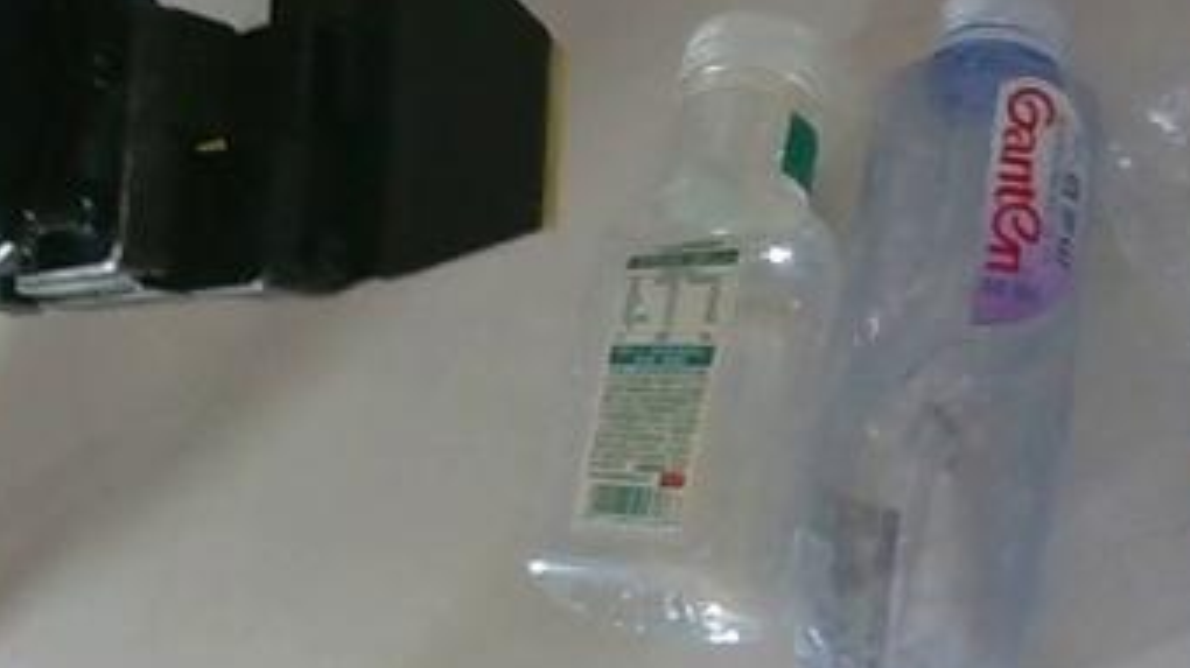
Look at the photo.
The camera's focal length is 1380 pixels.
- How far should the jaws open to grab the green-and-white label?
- ~0.025 meters.
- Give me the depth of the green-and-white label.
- ~0.324 meters.
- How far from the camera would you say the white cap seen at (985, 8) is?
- ~0.337 meters.
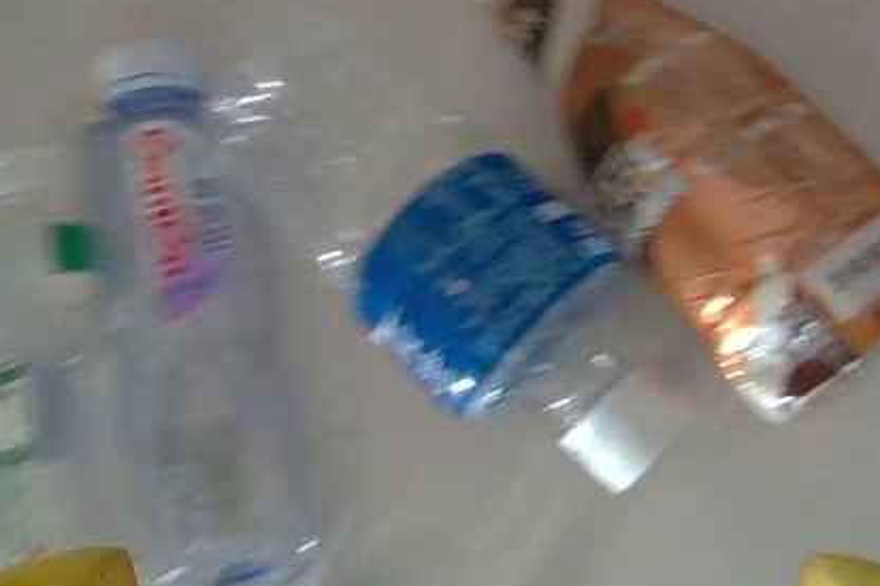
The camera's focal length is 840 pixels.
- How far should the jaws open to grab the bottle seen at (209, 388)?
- ~0.051 meters.
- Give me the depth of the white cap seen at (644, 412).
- ~0.207 meters.
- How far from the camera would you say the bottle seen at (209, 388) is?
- ~0.255 meters.
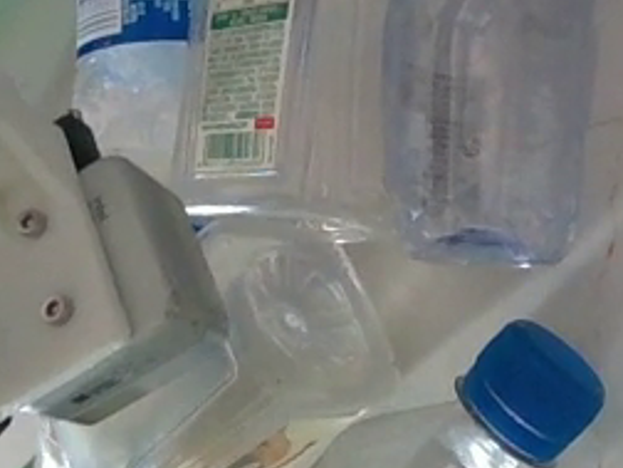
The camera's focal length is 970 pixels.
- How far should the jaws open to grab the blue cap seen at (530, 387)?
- ~0.030 meters.
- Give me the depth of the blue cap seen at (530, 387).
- ~0.227 meters.
